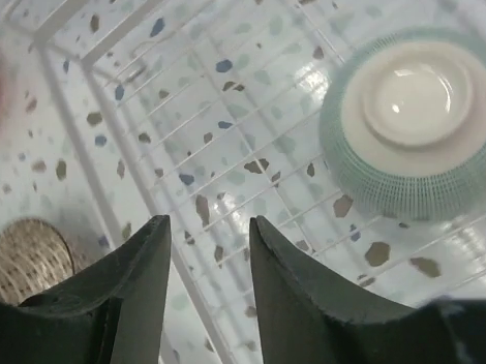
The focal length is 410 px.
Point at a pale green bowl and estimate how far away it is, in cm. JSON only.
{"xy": [444, 195], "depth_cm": 19.8}
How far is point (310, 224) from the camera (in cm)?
30.6
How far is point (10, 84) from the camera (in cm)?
48.2
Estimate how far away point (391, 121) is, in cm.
19.6
